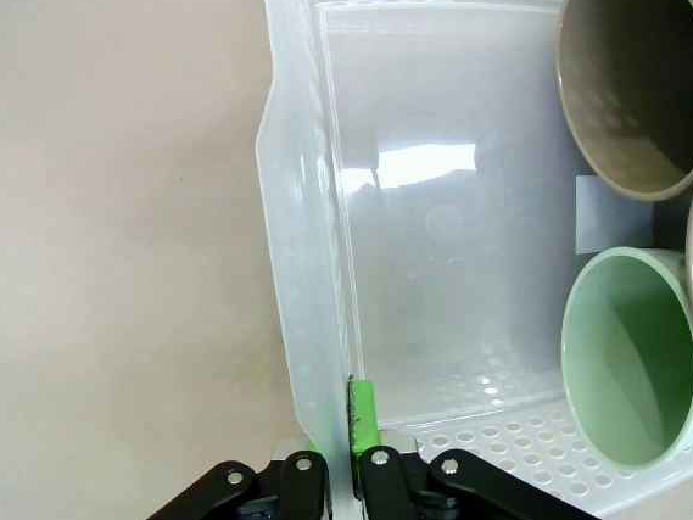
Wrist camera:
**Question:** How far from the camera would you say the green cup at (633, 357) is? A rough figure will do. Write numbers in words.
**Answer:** one hundred sixty-three millimetres

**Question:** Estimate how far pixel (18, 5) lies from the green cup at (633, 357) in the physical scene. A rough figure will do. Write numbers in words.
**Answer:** three hundred fifty-seven millimetres

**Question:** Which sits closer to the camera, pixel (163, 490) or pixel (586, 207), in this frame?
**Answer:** pixel (586, 207)

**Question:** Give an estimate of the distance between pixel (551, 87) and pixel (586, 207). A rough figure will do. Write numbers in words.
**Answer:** fifty-seven millimetres

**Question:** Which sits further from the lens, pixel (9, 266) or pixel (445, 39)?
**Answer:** pixel (9, 266)

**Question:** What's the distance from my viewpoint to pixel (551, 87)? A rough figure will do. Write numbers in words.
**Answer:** one hundred seventy-two millimetres

